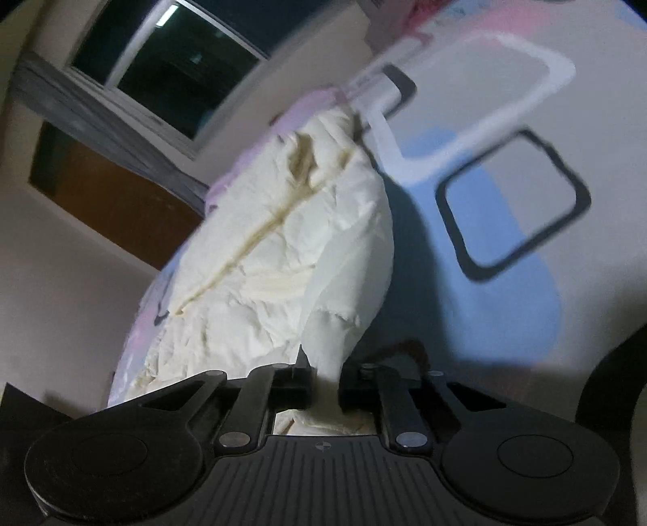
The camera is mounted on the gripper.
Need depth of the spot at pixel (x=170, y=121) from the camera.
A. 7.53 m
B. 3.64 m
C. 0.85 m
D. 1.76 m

D

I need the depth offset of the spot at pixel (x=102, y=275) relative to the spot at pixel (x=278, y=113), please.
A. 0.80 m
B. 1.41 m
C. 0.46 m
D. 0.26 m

C

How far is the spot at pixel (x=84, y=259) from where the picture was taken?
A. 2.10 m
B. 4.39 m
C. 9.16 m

A

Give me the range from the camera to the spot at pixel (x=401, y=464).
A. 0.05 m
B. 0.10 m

A

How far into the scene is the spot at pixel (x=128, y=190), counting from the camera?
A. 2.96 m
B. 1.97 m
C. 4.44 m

B

